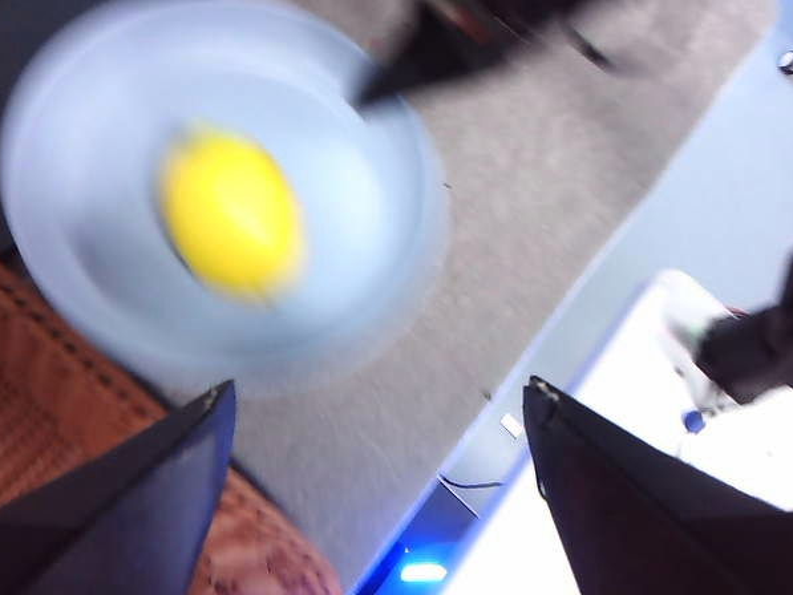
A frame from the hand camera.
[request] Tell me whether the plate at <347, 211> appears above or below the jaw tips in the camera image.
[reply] above
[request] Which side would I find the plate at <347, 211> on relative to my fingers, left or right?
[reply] left
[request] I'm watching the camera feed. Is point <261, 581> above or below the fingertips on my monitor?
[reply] below
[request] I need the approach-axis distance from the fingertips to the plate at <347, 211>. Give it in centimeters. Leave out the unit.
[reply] 19.9
